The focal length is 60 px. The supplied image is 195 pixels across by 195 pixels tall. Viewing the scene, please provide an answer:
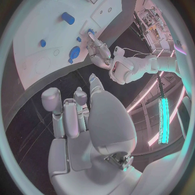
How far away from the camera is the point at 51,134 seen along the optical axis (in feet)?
1.55

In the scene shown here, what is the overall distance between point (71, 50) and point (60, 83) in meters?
0.60

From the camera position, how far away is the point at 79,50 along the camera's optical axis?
228 millimetres

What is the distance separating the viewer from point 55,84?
60.5 cm

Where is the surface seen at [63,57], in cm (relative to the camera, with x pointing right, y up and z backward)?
(-14.4, 14.2, -19.2)

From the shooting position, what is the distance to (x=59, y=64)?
8.02 inches

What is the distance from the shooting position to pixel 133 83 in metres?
1.03

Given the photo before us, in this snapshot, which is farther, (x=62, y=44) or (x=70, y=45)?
(x=70, y=45)

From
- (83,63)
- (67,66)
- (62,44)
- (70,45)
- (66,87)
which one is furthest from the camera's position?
(66,87)

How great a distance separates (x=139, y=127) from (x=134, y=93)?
6.607 feet

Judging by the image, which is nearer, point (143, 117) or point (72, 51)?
point (72, 51)

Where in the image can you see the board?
(45, 36)

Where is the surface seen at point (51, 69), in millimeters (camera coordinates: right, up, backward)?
(-193, 97, -178)

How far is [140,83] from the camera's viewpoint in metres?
1.01

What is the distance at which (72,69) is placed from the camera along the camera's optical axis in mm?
355

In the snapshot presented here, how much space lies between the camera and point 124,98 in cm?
114.7

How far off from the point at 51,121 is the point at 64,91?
14.57 inches

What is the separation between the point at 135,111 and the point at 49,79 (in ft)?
10.23
